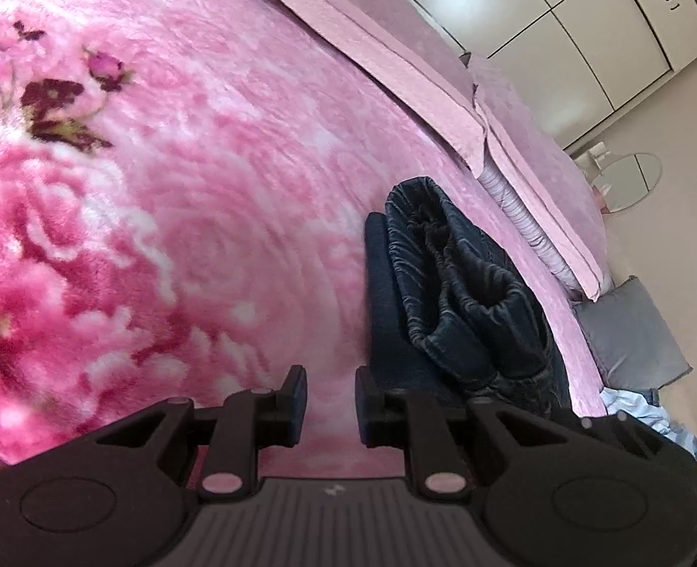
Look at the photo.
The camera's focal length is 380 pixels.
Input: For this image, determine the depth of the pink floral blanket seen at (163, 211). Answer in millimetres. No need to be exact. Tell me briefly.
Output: 169 mm, roughly.
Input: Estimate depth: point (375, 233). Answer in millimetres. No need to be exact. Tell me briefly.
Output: About 297 mm.
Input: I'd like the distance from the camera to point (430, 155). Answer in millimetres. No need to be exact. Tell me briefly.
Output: 663 mm.
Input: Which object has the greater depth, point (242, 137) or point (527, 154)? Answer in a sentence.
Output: The more distant is point (527, 154).
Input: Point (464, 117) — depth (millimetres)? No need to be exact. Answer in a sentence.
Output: It's roughly 693 mm from the lens.
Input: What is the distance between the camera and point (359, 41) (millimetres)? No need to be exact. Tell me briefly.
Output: Somewhere near 585 mm.
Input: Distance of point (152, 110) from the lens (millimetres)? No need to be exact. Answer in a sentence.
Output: It's about 201 mm away.
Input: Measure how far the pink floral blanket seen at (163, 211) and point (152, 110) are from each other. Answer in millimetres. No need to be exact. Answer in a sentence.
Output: It's about 87 mm.
